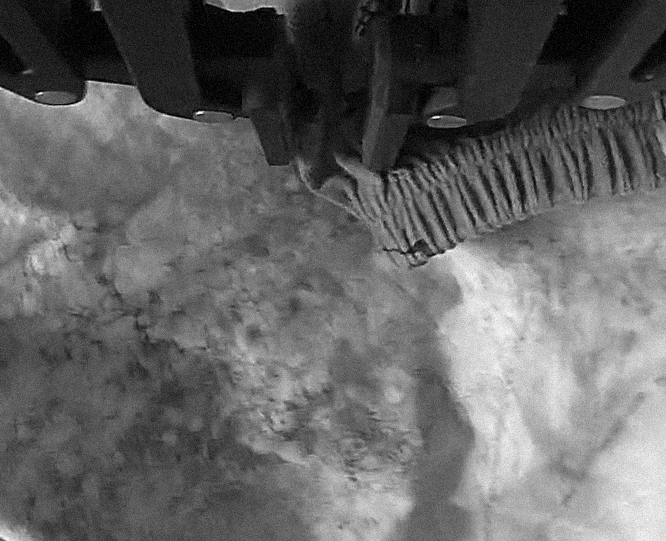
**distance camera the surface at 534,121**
147 millimeters

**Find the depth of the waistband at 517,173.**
150 millimeters

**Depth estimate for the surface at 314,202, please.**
184 millimeters

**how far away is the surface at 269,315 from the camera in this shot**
201 millimeters

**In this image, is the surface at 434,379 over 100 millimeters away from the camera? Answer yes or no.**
yes

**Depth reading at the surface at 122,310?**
193 millimeters

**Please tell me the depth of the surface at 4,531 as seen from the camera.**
198 millimeters

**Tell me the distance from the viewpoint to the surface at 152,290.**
192 millimeters

